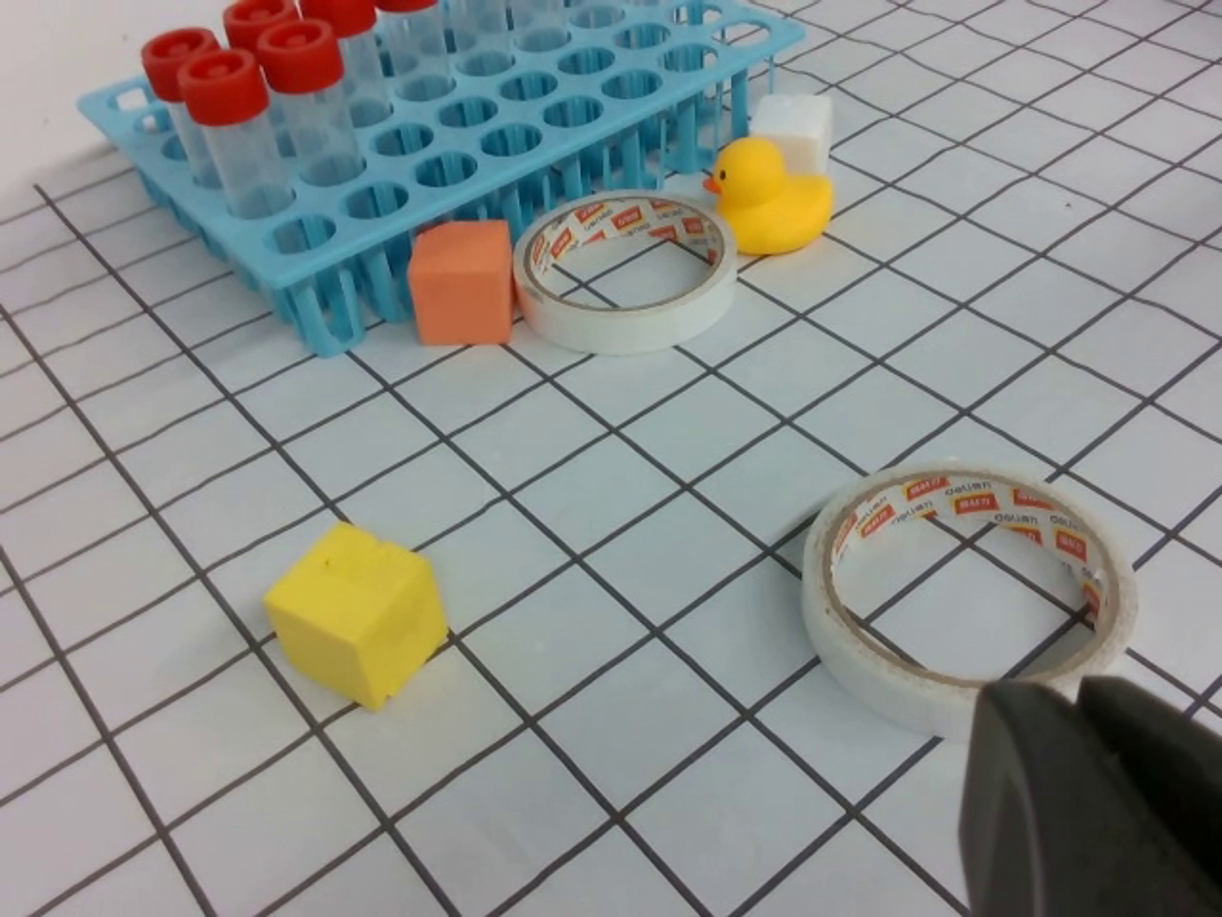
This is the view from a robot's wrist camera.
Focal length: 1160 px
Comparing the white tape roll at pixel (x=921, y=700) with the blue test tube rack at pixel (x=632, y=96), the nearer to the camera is the white tape roll.
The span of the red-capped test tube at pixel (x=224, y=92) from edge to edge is 0.023 m.
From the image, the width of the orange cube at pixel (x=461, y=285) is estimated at 0.038 m.
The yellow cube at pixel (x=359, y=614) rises 0.035 m from the table.
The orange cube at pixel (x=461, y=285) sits 0.443 m from the camera.
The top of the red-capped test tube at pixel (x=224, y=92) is 0.106 m above the table.
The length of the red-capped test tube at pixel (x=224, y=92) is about 0.060 m.
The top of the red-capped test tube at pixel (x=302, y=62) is 0.106 m above the table.
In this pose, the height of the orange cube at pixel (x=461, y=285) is 0.036 m.
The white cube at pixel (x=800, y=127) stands 0.030 m high.
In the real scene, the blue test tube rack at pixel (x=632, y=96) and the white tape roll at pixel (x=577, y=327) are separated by 0.134 m, point to point.
